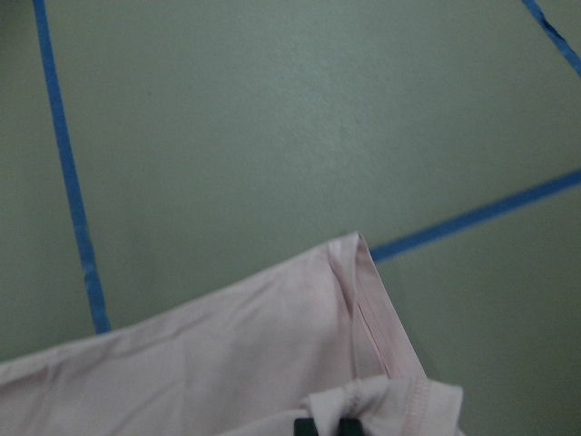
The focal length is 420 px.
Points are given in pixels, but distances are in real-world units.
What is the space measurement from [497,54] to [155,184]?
11.34 inches

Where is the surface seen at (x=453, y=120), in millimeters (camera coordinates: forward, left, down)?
(316, -122, -73)

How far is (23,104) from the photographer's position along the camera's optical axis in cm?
34.0

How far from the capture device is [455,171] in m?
0.301

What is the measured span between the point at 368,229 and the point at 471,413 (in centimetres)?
12.6

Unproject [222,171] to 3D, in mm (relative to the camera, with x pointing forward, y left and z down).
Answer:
(309, 51, -33)

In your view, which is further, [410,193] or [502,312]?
[410,193]

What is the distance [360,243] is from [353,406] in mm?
133

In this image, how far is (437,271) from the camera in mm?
276

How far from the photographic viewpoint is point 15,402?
0.839ft

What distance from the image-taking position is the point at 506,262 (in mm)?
276

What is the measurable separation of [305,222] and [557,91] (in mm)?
222

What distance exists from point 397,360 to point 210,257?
137 mm

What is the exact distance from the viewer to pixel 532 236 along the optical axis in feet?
0.921

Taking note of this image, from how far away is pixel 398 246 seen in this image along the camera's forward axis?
0.283 m

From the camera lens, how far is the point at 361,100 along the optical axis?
327 millimetres

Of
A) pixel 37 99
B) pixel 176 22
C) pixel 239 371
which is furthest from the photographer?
pixel 176 22

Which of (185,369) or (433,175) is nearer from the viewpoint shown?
(185,369)

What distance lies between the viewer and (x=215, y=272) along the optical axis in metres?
0.281

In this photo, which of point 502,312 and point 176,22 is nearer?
point 502,312

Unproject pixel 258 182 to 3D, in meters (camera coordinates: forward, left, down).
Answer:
(0.305, 0.024, -0.025)

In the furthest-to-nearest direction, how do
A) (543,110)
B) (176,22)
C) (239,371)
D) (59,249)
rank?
(176,22) → (543,110) → (59,249) → (239,371)

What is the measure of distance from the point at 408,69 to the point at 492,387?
23.7cm
